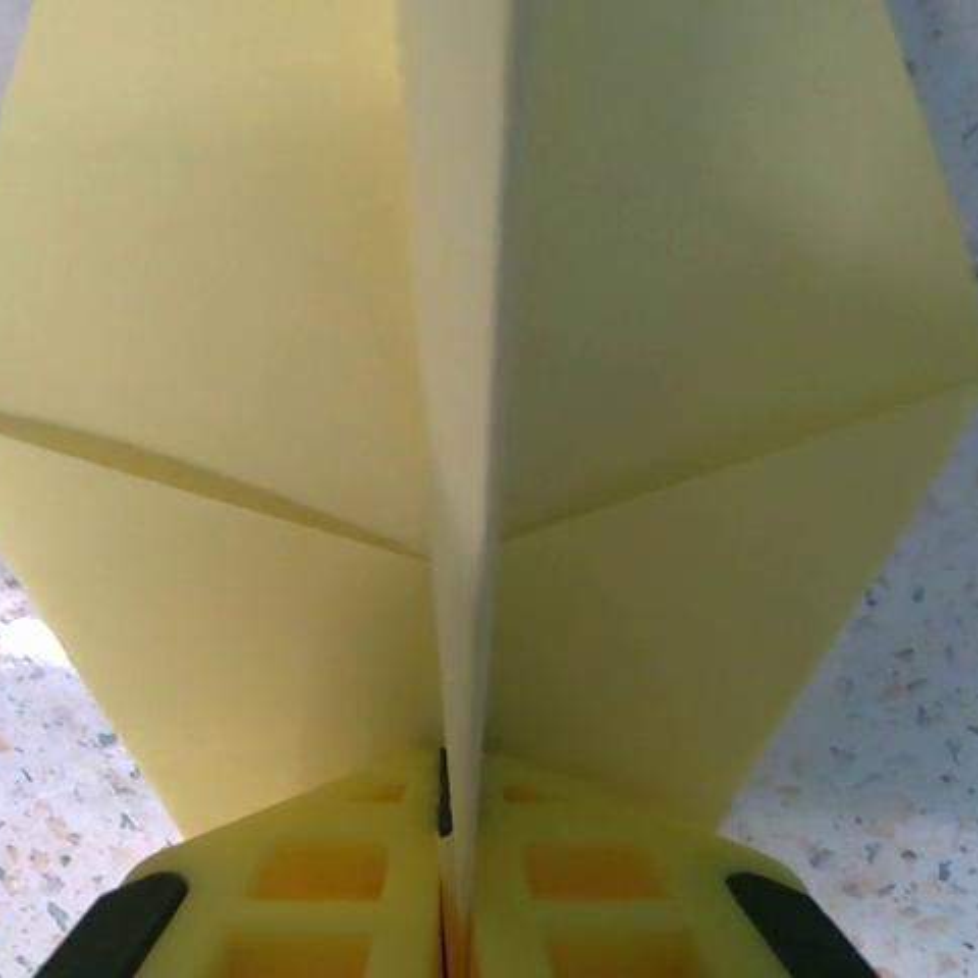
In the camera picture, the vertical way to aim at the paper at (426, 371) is up.
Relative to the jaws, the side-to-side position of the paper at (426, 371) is 0.3 cm to the left.
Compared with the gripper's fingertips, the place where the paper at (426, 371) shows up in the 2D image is higher.
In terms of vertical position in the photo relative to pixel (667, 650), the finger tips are further down.
